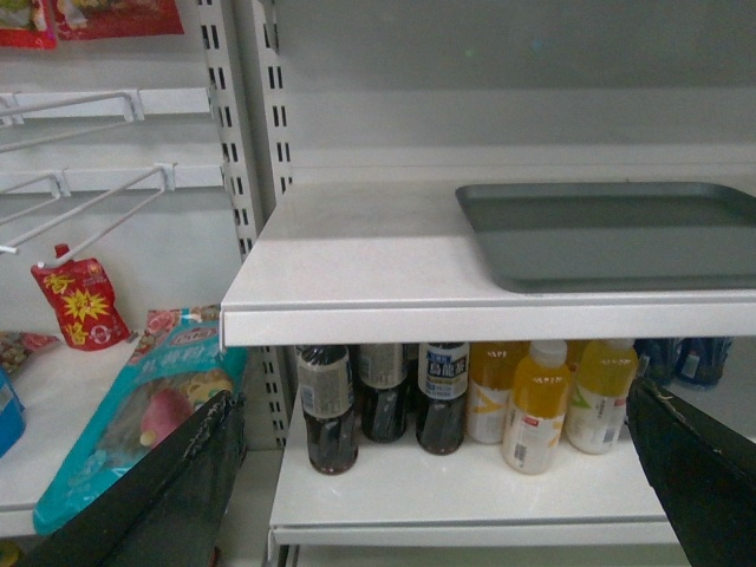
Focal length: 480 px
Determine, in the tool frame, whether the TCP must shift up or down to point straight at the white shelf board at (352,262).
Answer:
down
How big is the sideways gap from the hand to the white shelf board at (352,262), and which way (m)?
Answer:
left 0.040
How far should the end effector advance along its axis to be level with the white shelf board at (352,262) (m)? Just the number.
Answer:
0.346
